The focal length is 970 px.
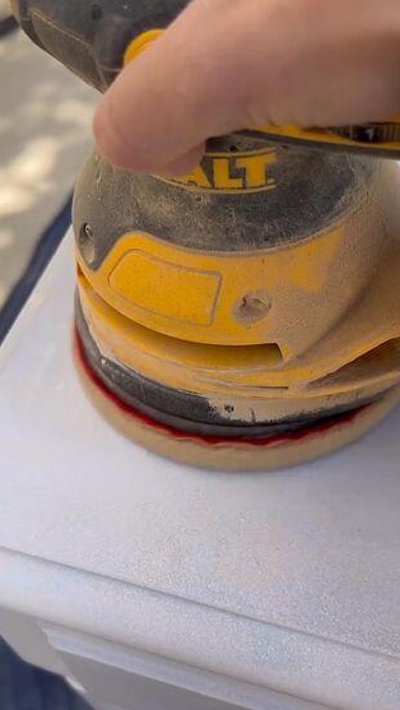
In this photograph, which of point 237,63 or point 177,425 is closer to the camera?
point 237,63

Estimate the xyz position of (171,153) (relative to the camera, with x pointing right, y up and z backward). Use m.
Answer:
(-0.01, 0.06, -0.29)

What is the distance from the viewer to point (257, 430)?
44 centimetres

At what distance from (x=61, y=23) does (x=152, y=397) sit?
18cm

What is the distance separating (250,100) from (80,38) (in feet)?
0.25

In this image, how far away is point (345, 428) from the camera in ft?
1.46

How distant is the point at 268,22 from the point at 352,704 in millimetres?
277

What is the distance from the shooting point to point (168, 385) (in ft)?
1.41

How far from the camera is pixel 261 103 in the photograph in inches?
10.5

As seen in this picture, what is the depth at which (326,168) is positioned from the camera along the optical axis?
1.22 feet

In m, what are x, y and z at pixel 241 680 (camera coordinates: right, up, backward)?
(0.02, -0.14, -0.42)

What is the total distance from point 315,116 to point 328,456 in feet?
0.72

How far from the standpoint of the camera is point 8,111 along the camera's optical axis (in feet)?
3.25

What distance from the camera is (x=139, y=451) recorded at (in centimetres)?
46

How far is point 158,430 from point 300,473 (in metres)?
0.07

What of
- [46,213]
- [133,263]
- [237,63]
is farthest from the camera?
[46,213]

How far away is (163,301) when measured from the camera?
0.39 metres

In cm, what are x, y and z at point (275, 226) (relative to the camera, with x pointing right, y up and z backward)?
(3, 5, -37)

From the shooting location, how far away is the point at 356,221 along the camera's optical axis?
0.38m

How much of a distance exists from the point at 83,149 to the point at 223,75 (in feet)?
2.40

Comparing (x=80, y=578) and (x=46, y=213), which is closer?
(x=80, y=578)

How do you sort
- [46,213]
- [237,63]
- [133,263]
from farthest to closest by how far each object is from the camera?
[46,213]
[133,263]
[237,63]
